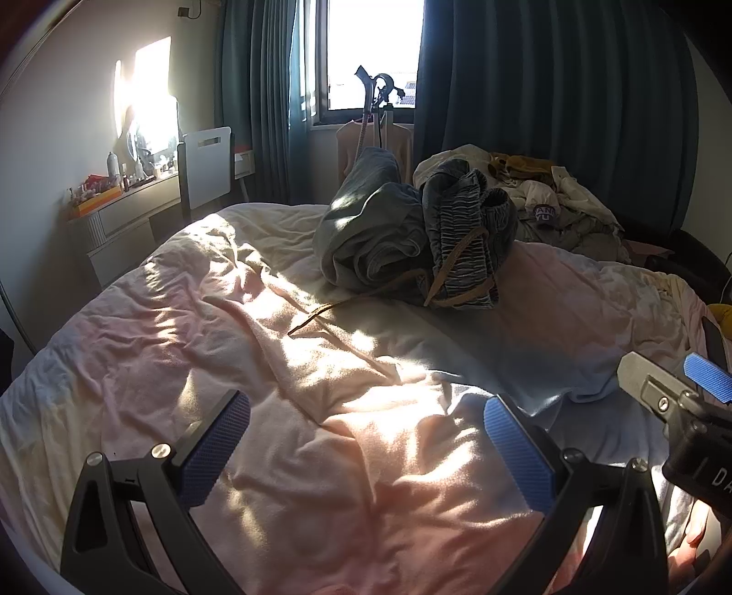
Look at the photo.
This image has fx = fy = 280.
Operator: Guess how far the spot at pixel <285, 266> is from the lens. No need to be exact. Reply in plain English.
Robot: In camera coordinates, the spot at pixel <285, 266> has a depth of 0.41 m.
Operator: How far off is the spot at pixel <214, 502> from whoever took this picture? No need to be exact. Reply in plain English.
Robot: Measured from the camera, the spot at pixel <214, 502> is 0.15 m away.
Operator: How far is the spot at pixel <342, 331> from me, looking through this camera? No need to be exact. Reply in plain English.
Robot: Seen from the camera, the spot at pixel <342, 331> lies at a depth of 0.30 m.
Operator: What is the distance between the camera and the spot at pixel <192, 179>? No need to be exact. Reply in plain English.
Robot: The spot at pixel <192, 179> lies at roughly 0.89 m from the camera.
Operator: Tell me how far into the scene the spot at pixel <197, 252> sits, measured from the camera. No need to be exact. Reply in plain English.
Robot: The spot at pixel <197, 252> has a depth from the camera of 0.43 m.
Operator: Using depth, how far is the spot at pixel <214, 502> from the spot at pixel <192, 179>? No need to be exact. Reply in plain English.
Robot: Measured point to point, the spot at pixel <214, 502> and the spot at pixel <192, 179> are 1.16 m apart.
